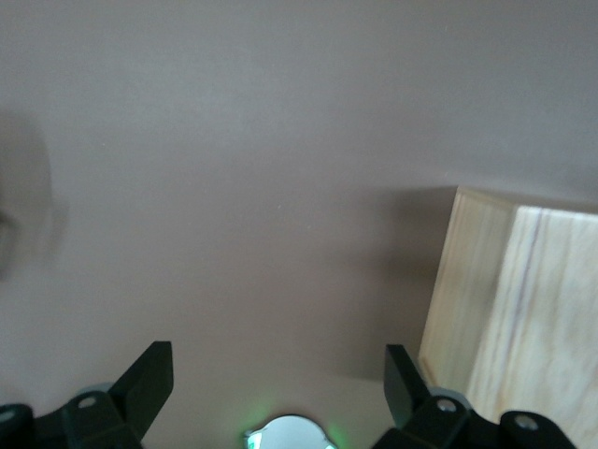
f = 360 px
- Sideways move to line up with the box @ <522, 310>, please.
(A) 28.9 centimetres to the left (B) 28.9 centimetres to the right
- (B)
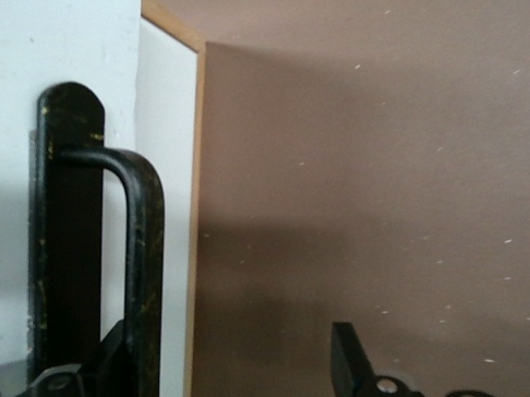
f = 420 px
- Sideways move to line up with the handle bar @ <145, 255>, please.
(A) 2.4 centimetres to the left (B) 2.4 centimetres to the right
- (A)
